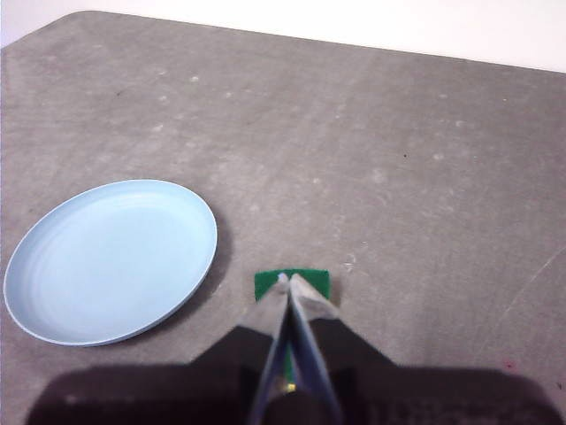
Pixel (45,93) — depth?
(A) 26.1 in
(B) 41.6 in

A

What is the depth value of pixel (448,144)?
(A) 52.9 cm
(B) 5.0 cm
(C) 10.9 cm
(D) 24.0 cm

A

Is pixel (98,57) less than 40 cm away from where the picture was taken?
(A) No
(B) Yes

A

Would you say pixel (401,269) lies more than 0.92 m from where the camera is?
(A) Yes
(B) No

B

